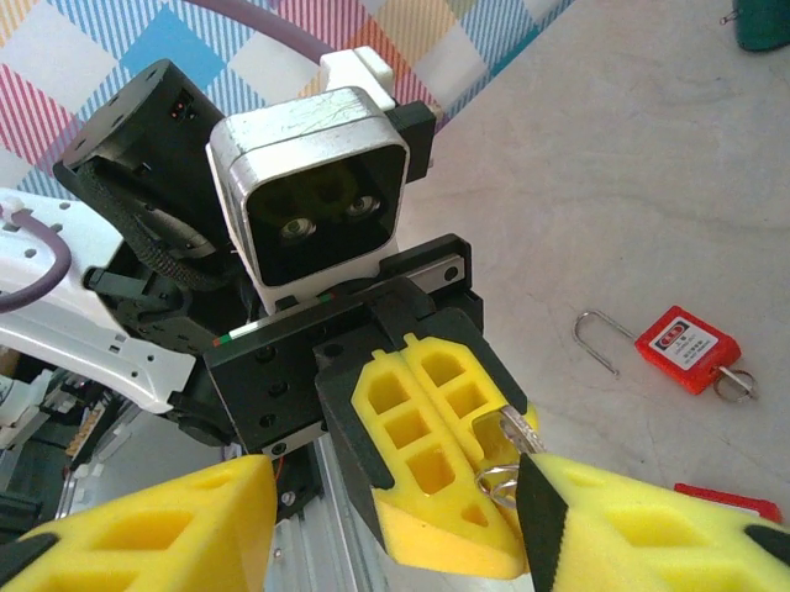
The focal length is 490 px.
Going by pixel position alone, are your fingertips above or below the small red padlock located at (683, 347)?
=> below
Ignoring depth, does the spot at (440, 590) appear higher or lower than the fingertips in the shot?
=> lower
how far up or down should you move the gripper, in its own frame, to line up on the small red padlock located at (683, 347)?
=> down: 9.0 cm
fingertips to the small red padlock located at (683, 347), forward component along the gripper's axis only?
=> 19.2 cm
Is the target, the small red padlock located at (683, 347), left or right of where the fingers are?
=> right
